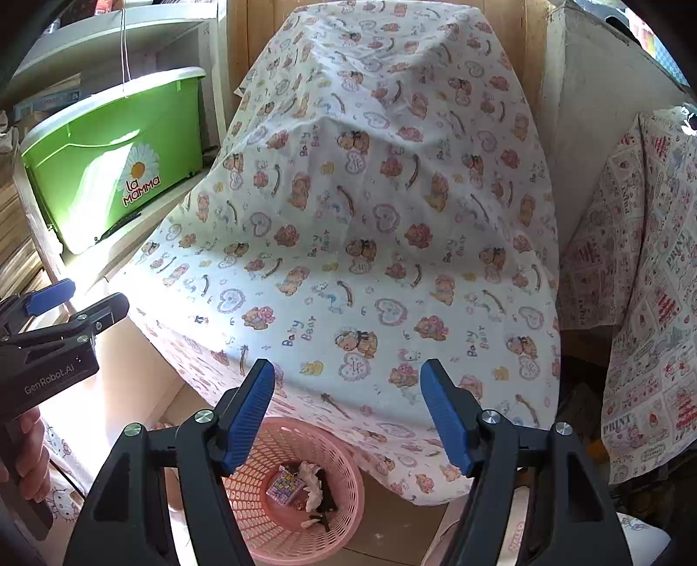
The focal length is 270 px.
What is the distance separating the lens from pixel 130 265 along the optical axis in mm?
322

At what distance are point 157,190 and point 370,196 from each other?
0.48 m

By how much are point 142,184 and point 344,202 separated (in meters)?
0.45

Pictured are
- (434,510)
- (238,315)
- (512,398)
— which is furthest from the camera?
(434,510)

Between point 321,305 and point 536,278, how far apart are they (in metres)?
0.27

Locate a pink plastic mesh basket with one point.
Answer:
(262, 501)

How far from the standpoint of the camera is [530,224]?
1.035 ft

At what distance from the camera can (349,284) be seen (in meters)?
0.29

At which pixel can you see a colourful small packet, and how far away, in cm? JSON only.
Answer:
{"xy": [285, 483], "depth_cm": 44.6}

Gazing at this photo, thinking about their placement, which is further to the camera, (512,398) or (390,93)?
(390,93)

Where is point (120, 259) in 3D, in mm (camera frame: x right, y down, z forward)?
(-430, -64, 365)

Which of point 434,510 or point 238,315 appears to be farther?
point 434,510

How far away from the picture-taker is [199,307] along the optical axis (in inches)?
10.38

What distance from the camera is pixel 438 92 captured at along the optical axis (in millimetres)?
281

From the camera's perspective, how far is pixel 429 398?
10.0cm

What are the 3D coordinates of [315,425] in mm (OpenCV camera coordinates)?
(-46, 183, 338)

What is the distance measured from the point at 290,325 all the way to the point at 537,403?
0.798 feet

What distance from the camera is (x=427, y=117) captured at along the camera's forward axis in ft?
0.92

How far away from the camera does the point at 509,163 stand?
304 millimetres
